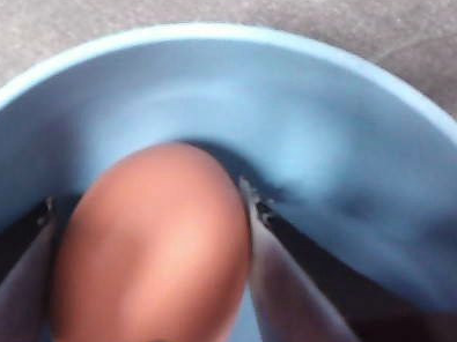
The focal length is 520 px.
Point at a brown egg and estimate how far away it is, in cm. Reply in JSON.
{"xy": [154, 260], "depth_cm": 10.6}
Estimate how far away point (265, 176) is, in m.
0.134
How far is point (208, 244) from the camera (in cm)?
10.9
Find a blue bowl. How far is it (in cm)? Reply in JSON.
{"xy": [377, 176], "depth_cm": 11.2}
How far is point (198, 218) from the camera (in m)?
0.111
